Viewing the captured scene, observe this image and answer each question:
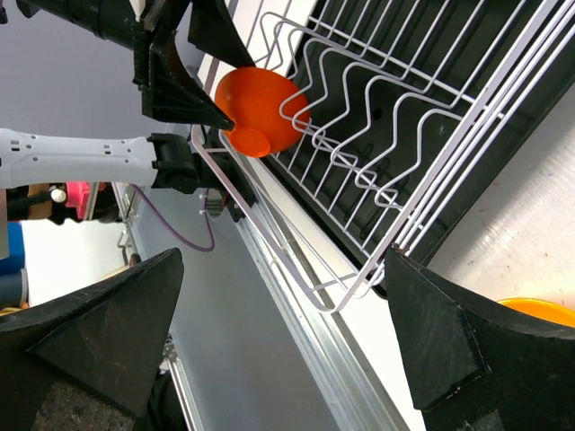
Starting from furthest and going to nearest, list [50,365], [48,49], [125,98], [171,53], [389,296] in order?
[125,98] > [48,49] > [171,53] > [389,296] > [50,365]

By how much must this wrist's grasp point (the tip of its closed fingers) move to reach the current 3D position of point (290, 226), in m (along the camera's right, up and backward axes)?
(-0.001, -0.001, -0.369)

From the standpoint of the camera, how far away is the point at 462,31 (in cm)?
31.4

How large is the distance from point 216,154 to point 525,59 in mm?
512

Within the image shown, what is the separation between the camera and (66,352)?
0.075 m

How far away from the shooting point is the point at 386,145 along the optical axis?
384mm

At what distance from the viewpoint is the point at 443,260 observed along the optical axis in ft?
1.185

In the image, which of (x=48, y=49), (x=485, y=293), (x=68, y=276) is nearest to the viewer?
(x=485, y=293)

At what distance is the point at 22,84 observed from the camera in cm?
65.5

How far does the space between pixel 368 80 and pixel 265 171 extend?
0.767 ft

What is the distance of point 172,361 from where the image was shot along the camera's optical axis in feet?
2.827

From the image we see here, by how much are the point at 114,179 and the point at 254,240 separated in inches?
9.32

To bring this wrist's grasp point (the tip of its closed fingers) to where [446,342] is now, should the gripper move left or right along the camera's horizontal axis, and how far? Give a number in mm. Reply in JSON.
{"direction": "right", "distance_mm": 43}

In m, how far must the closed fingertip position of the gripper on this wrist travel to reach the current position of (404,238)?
0.205

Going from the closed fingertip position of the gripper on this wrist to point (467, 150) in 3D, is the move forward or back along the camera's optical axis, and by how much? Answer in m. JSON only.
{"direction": "forward", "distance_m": 0.114}

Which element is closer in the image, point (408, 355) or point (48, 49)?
point (408, 355)

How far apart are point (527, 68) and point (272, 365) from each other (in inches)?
20.29

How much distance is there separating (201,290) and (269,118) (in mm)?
491

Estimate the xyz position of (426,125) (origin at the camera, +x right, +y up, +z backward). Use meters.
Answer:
(0.130, 0.087, -0.348)

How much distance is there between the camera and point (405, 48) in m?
0.360

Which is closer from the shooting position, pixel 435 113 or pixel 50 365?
pixel 50 365

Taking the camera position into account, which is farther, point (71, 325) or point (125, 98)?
point (125, 98)

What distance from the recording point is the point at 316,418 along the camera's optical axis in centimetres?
49.7

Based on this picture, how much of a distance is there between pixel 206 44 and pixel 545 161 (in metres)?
0.340

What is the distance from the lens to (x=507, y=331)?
0.065 meters

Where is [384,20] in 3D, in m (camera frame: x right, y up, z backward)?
(0.097, 0.208, -0.377)

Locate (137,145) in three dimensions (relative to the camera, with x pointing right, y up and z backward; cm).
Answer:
(-23.9, 10.3, -53.3)
